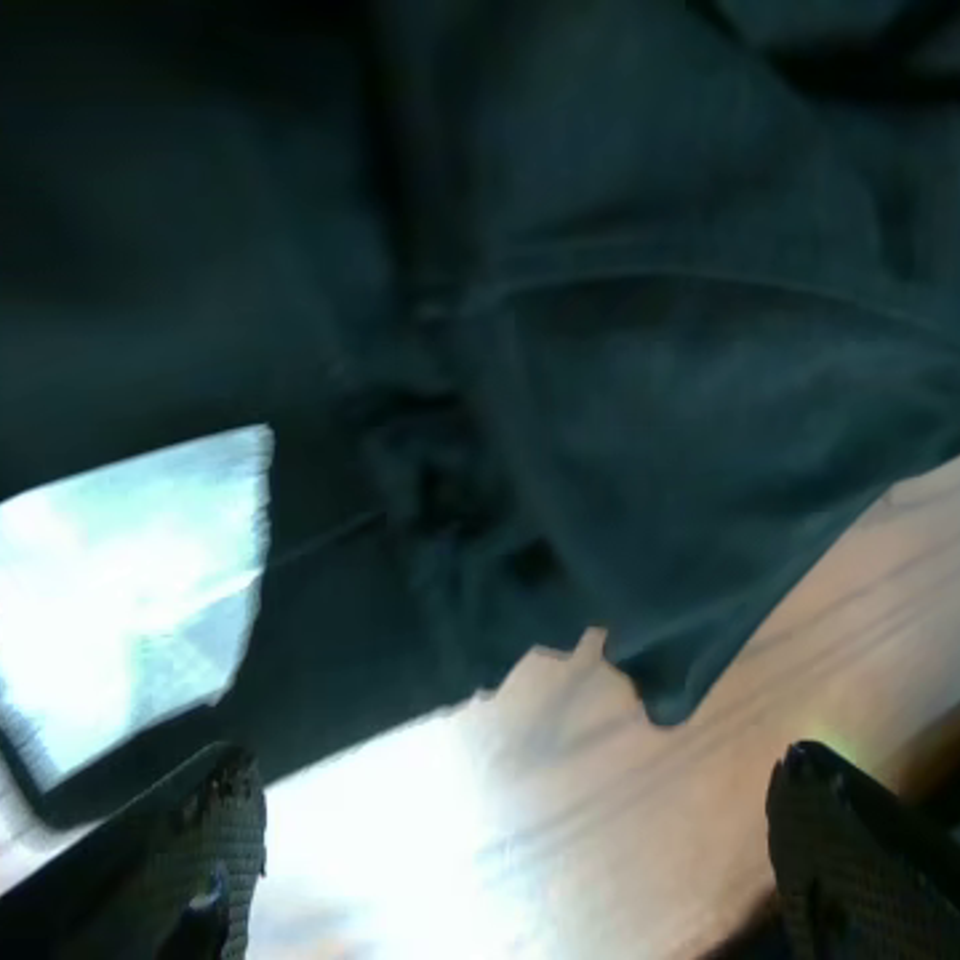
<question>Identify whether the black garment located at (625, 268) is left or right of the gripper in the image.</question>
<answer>The answer is right.</answer>
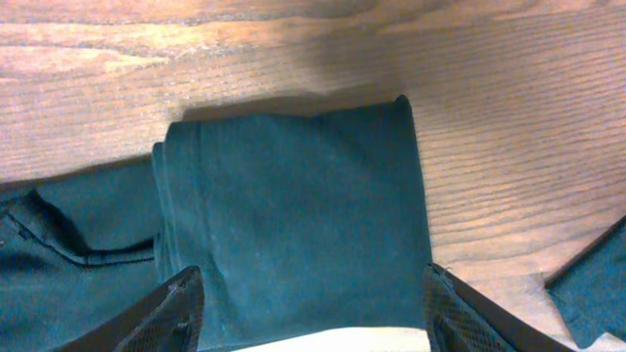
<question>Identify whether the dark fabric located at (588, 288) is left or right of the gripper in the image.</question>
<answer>The answer is right.</answer>
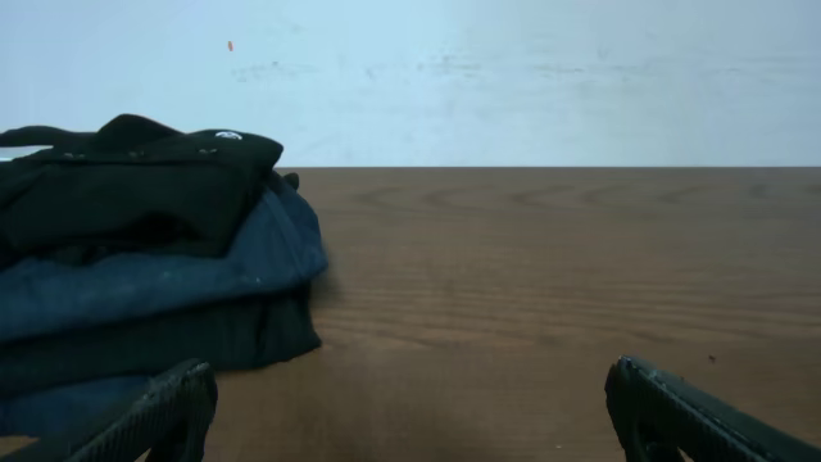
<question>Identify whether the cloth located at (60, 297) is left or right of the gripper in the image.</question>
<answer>The answer is left.</answer>
